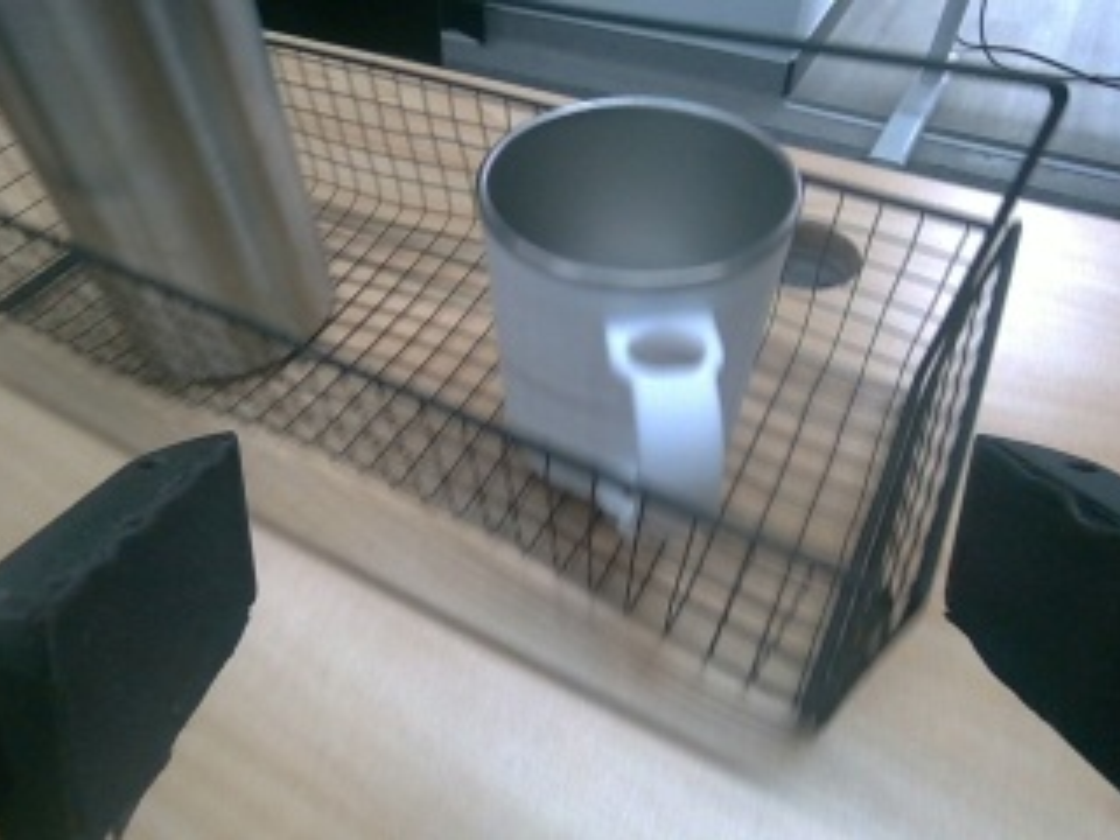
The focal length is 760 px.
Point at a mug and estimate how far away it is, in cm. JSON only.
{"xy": [642, 299], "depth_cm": 18.0}
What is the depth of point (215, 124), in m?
0.243
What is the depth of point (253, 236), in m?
0.271
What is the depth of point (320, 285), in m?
0.310
